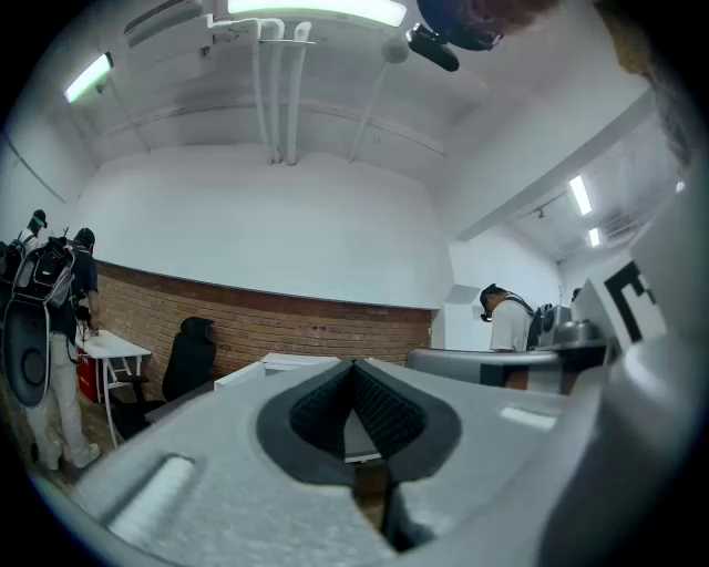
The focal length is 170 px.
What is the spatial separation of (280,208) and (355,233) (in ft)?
2.324

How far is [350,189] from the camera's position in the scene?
161.9 centimetres

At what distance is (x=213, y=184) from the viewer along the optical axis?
1236 millimetres

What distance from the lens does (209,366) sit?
837 millimetres

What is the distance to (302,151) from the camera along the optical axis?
5.327ft

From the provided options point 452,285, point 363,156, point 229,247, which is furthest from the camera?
point 363,156

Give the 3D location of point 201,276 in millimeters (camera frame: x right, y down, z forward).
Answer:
(-1200, -40, 1036)

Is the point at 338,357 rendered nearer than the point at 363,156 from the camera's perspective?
Yes

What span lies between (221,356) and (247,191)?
1.477m

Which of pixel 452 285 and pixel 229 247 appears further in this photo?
pixel 452 285

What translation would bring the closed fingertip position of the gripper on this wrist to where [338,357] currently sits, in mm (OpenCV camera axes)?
(-142, 567, 1183)

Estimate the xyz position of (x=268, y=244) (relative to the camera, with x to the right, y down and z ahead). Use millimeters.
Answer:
(-697, -302, 1251)

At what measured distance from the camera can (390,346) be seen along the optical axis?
4.690 ft

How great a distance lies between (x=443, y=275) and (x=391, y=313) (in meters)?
0.646

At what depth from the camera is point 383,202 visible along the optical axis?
1.695m

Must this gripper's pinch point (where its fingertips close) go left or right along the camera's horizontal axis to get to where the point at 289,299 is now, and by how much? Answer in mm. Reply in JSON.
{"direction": "left", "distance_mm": 542}

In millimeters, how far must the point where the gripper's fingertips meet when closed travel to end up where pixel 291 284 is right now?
1215

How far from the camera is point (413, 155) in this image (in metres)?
1.670

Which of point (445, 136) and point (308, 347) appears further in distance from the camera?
point (445, 136)

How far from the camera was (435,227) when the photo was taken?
1.810m

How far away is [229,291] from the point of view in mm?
1199

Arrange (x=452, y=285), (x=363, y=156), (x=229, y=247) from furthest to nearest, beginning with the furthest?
1. (x=363, y=156)
2. (x=452, y=285)
3. (x=229, y=247)

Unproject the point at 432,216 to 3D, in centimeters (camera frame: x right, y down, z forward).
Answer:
(94.5, -79.1, 185.4)

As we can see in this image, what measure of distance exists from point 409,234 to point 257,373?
170.2cm

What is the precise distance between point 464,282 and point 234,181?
246.8 centimetres

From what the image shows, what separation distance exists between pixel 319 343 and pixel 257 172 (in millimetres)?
1783

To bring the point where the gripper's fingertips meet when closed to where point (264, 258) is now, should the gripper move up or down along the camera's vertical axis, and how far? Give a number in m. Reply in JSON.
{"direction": "up", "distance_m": 0.233}
